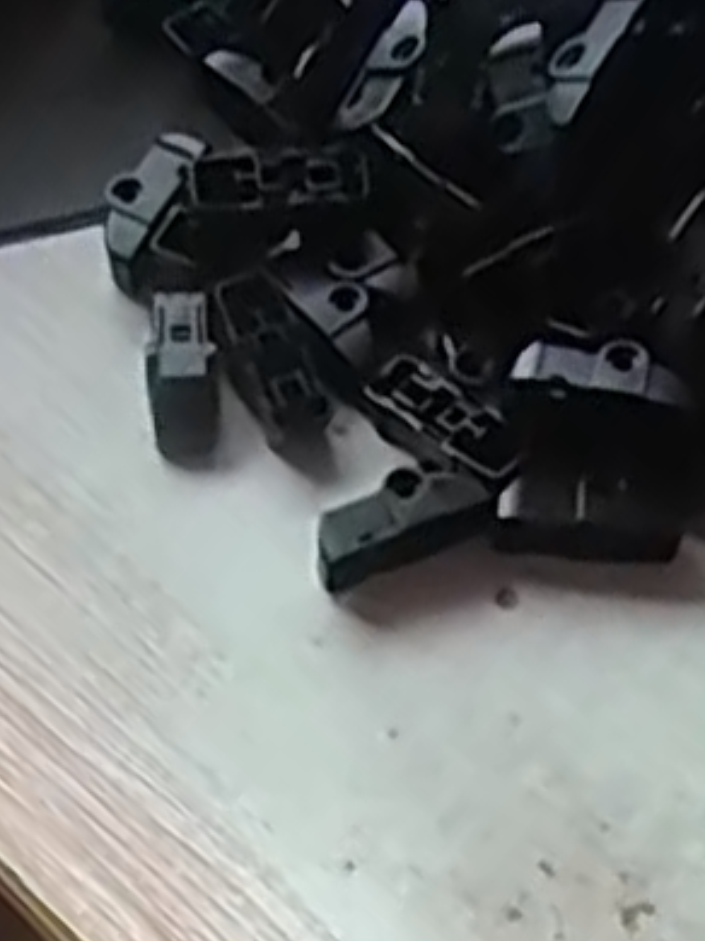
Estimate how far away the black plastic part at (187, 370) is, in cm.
42.2
